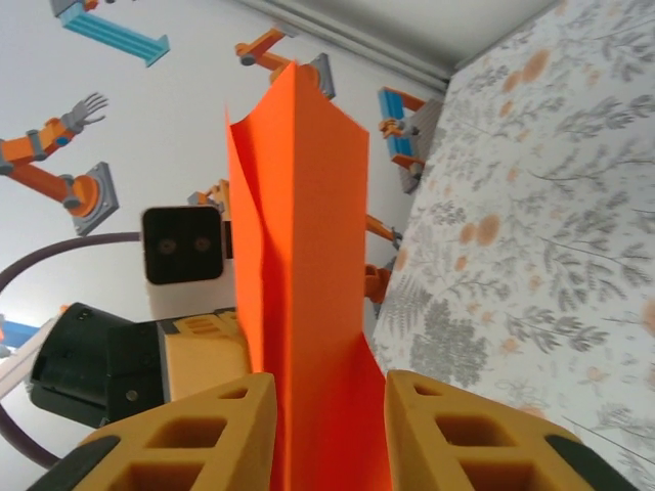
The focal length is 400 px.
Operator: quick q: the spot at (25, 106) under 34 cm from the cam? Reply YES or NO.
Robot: NO
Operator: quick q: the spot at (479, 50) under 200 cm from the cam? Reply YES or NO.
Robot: YES
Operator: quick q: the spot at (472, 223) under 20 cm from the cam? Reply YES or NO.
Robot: NO
